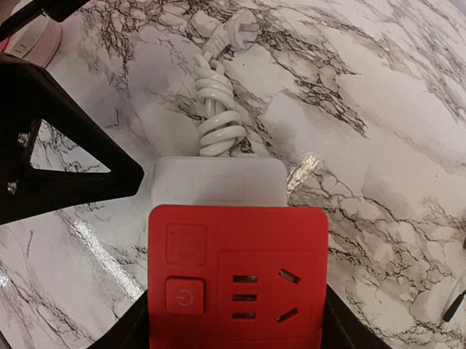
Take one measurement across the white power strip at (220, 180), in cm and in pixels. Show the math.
Physical size ~ 7.6 cm
Endpoints: (153, 181), (286, 180)
Size in the image = sqrt((286 - 153)**2 + (181 - 180)**2) = 133 px
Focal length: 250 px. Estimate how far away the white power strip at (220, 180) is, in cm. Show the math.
Distance from the camera = focal length * physical size / size in the image = 250 * 7.6 / 133 = 14.3 cm
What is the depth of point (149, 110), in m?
0.184
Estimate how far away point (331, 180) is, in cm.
16.7
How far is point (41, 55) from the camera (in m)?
0.189
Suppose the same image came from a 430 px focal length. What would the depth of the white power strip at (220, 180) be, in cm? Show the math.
Distance from the camera = focal length * physical size / size in the image = 430 * 7.6 / 133 = 24.6 cm
